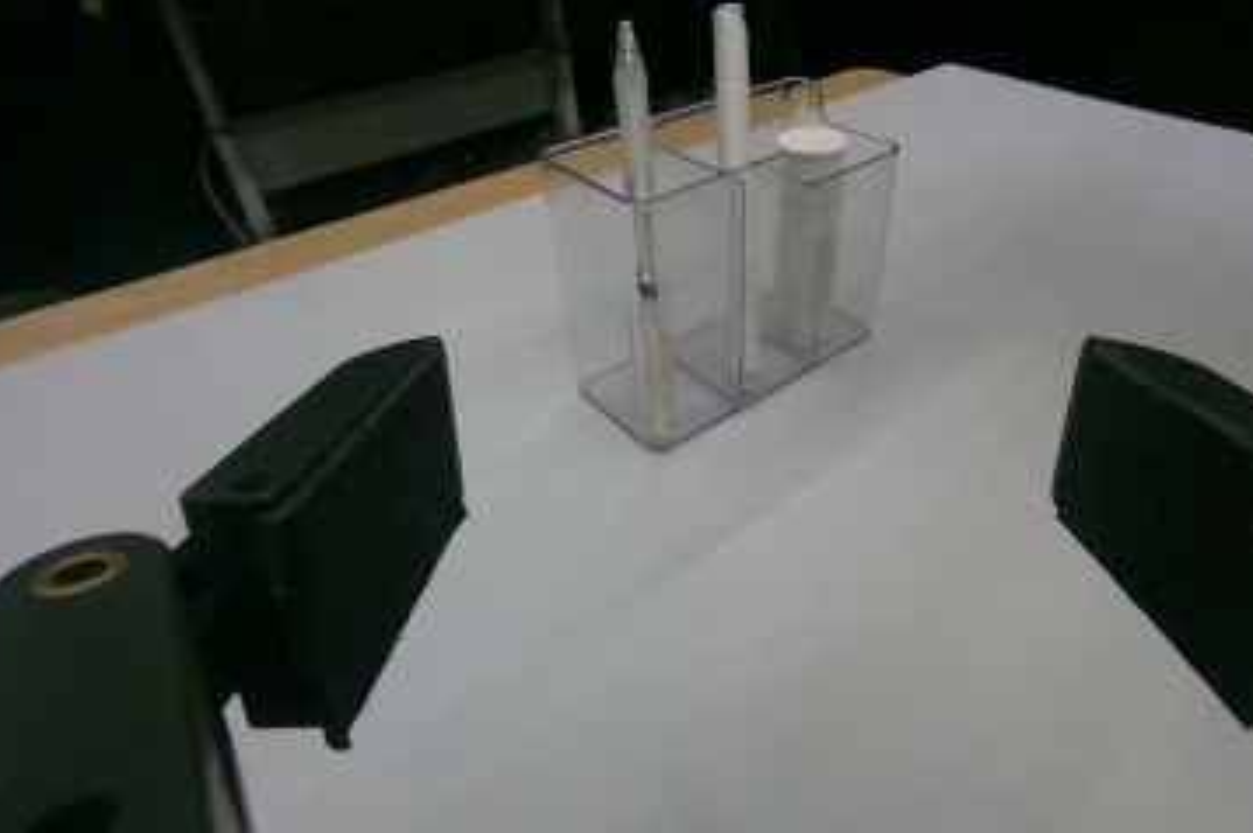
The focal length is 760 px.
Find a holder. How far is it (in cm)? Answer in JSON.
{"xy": [691, 344], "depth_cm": 27.1}
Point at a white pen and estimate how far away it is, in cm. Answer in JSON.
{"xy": [733, 36], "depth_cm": 27.9}
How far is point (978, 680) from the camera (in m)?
0.213
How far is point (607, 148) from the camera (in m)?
0.279
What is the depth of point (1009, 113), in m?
0.579
